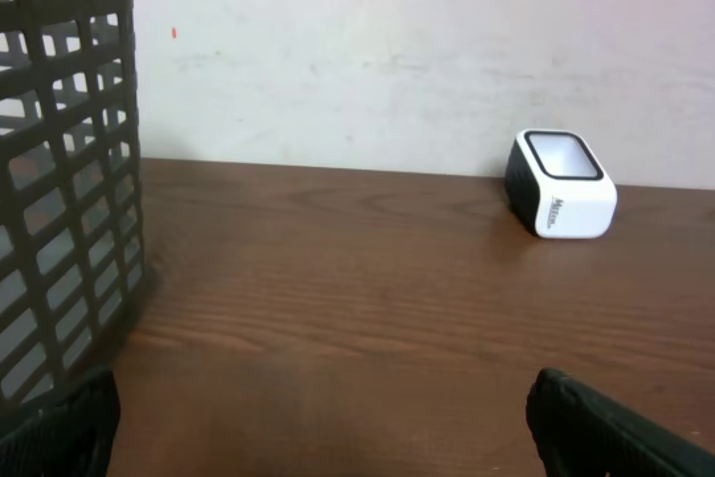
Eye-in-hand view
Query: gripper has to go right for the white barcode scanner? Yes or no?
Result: yes
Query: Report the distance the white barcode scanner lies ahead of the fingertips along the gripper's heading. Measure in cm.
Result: 34.7 cm
